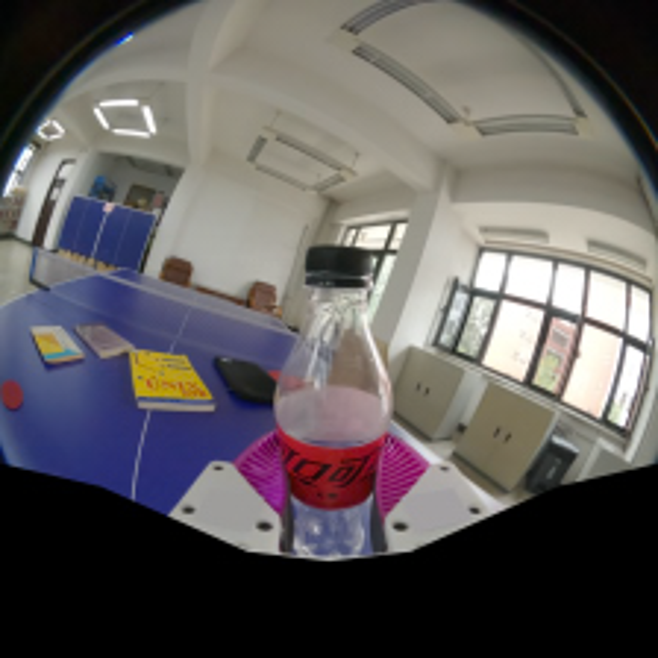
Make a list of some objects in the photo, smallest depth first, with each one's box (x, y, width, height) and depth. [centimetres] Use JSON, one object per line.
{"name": "small colorful book", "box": [129, 350, 85, 61], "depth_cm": 49.4}
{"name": "black pouch", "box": [214, 355, 62, 47], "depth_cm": 72.6}
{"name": "grey metal cabinet", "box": [455, 382, 100, 109], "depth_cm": 193.7}
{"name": "grey metal cabinet", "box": [394, 347, 85, 91], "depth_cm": 279.2}
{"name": "brown leather chair", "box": [159, 256, 35, 32], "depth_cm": 457.3}
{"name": "brown leather chair", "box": [247, 282, 35, 35], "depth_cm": 580.7}

